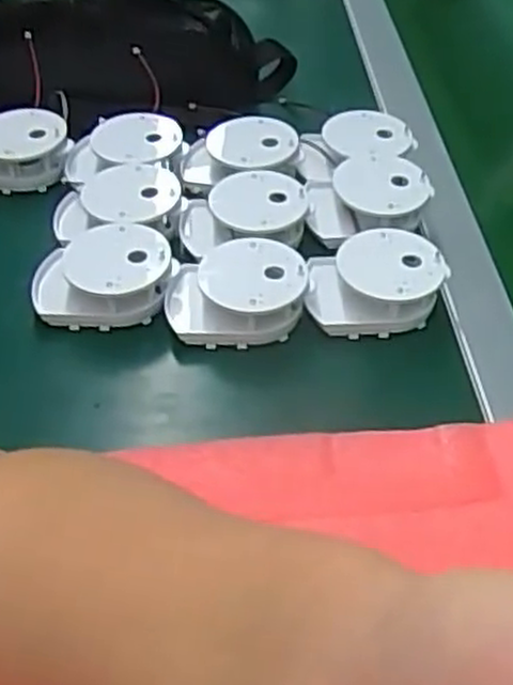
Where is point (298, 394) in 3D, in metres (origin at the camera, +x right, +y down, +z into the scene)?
(0.024, 0.028, 0.478)

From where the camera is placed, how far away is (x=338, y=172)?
0.559 m

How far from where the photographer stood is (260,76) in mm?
664

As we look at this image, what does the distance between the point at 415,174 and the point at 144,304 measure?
0.203 metres

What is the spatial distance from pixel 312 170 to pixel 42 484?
37.0 cm

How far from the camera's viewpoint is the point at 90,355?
19.48 inches

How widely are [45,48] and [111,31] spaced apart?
55mm

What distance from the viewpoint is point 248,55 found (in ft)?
2.164

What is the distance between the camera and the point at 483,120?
98.4 centimetres

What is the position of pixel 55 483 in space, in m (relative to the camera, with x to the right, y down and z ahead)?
(-0.070, 0.048, 0.289)

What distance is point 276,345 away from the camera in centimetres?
49.0

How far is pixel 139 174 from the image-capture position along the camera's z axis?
21.77 inches

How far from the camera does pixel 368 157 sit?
22.40 inches

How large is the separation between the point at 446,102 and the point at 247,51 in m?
0.411

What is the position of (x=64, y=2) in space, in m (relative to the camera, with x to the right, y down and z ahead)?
(-0.155, -0.276, 0.651)

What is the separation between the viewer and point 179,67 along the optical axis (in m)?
0.654
